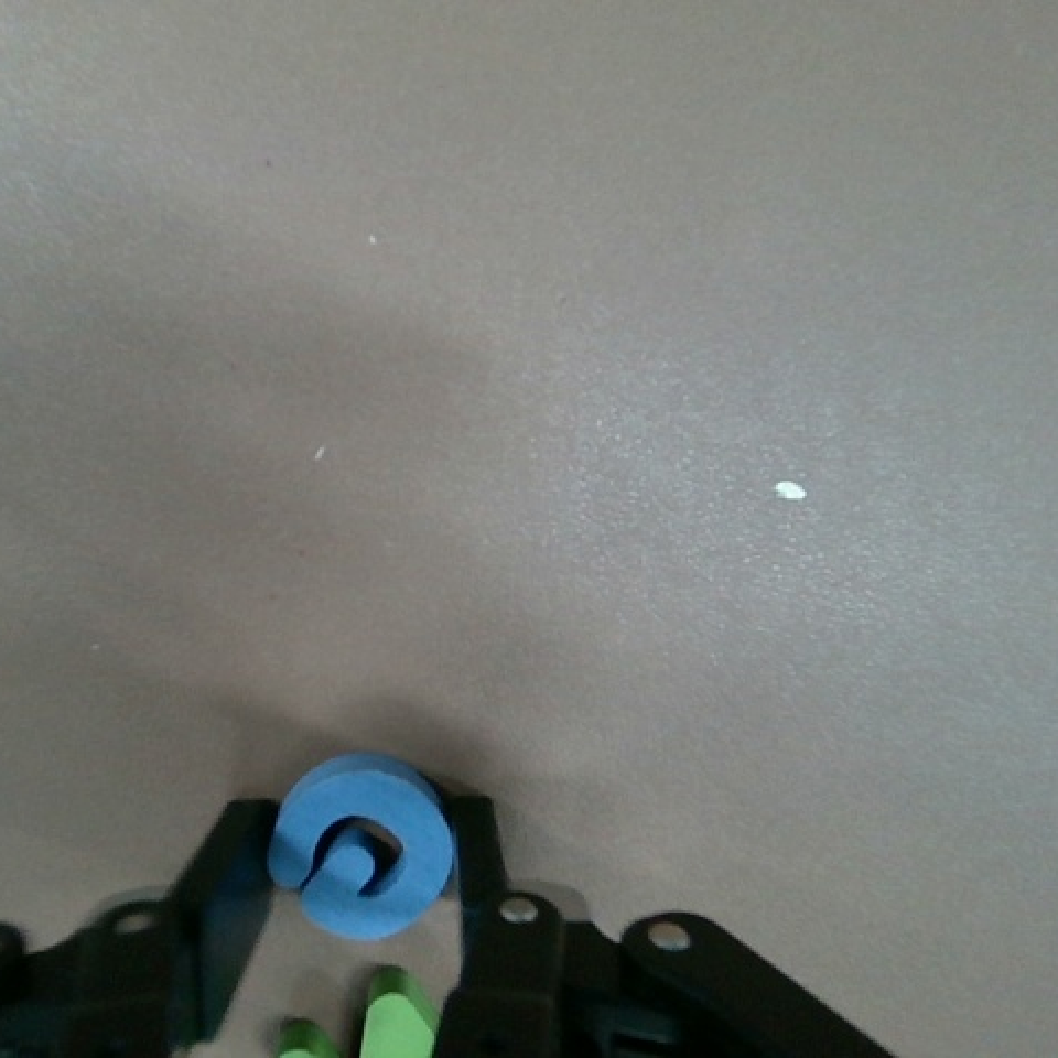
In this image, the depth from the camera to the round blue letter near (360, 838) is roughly 6.0 inches.
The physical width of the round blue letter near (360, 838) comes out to 1.3 inches.
